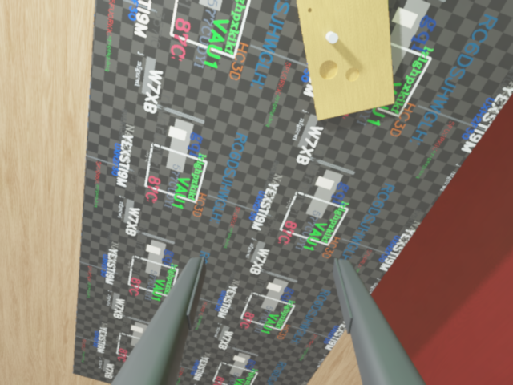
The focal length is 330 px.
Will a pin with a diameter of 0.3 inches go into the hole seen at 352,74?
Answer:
yep
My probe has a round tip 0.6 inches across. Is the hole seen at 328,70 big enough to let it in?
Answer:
yep
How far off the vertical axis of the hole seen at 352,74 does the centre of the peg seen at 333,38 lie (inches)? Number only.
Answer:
2.0
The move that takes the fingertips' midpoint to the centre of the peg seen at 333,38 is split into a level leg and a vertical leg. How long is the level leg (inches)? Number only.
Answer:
4.1
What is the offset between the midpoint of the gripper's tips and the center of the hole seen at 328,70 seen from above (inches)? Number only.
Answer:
3.0
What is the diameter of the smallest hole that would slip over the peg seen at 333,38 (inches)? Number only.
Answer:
0.4
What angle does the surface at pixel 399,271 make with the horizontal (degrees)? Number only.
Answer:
90
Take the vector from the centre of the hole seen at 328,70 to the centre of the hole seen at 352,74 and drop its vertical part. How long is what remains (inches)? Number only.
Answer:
1.1
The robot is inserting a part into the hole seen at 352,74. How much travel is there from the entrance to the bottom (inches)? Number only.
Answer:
0.2
